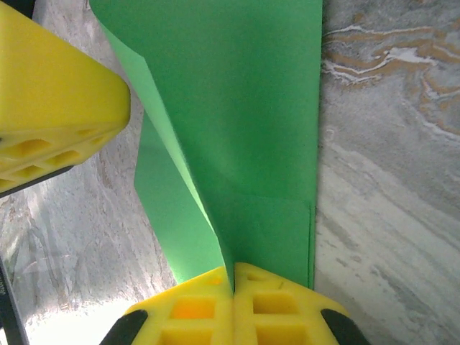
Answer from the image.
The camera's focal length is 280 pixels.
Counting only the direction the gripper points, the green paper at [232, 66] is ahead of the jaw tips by 3.4 centimetres.
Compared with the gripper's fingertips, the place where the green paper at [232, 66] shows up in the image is higher.
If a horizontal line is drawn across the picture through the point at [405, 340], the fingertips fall above it.
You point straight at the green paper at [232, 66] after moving 0.0 centimetres left and 6.4 centimetres up.
